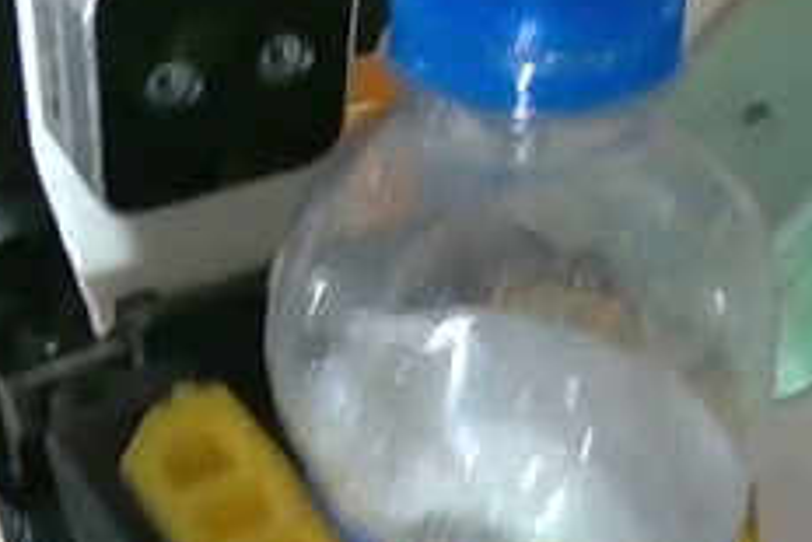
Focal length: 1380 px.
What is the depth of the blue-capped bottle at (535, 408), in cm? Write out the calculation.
Real size ≈ 5.3 cm
Edge pixels: (269, 366), (743, 442)
Size in the image = √((743 - 269)² + (442 - 366)²) = 480 px
Distance from the camera = focal length · real size / size in the image = 1380 · 5.3 / 480 = 15.2 cm
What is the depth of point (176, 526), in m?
0.17
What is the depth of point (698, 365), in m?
0.14
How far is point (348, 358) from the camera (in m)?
0.15
